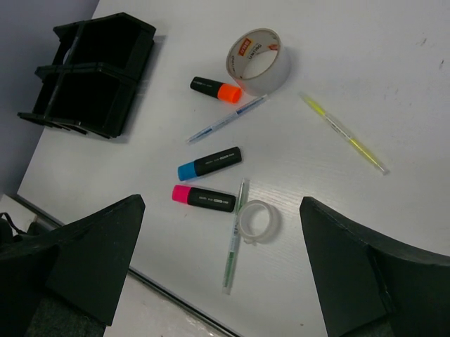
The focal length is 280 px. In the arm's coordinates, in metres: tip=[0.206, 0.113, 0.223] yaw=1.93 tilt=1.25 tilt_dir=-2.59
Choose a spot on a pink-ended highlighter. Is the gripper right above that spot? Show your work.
Pink-ended highlighter: pixel (205, 199)
Where the gripper would land: (317, 234)
Offset right in the picture ≈ -0.149 m
Offset up in the picture ≈ 0.055 m
Picture right, in the arm's axes = (cos(yaw), sin(yaw)) = (cos(1.93), sin(1.93)) = (-0.352, 0.936)
Picture up, in the arm's axes = (-sin(yaw), cos(yaw)) = (-0.936, -0.352)
Move = offset right × picture right + offset up × picture up = -0.149 × (-0.352, 0.936) + 0.055 × (-0.936, -0.352) = (0.001, -0.159) m
Target = tip + move = (0.206, 0.113) + (0.001, -0.159) = (0.207, -0.046) m
Length of the move = √(0.001² + (-0.159)²) = 0.159 m
Lined up (within 0.02 m)? 0.159 ≥ 0.02, so no
